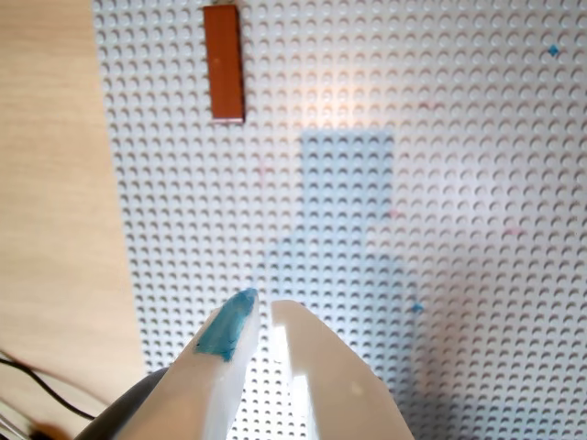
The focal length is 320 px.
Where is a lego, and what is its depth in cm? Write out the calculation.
Pixel: (225, 62)
Opposite edges: (207, 64), (242, 62)
Apparent size = √((242 − 207)² + (64 − 62)²) = 35 px
Physical size ≈ 1.6 cm
Depth = focal length × physical size ÷ apparent size = 320 × 1.6 ÷ 35 = 14.6 cm
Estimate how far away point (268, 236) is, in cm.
17.0
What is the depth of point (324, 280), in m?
0.173
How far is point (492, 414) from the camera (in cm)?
19.1
